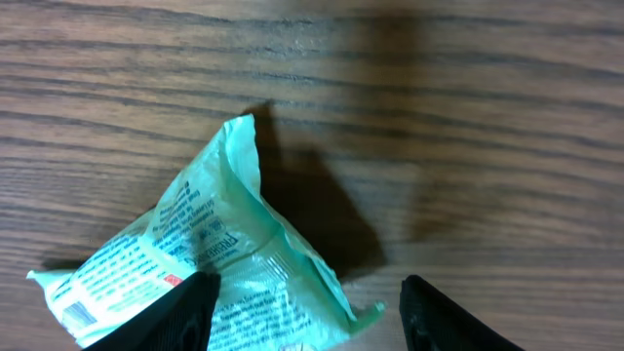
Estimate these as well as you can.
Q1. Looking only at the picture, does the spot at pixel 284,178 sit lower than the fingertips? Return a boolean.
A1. False

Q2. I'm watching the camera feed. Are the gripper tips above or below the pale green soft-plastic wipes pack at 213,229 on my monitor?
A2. Below

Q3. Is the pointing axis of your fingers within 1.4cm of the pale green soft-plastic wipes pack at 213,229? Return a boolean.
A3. False

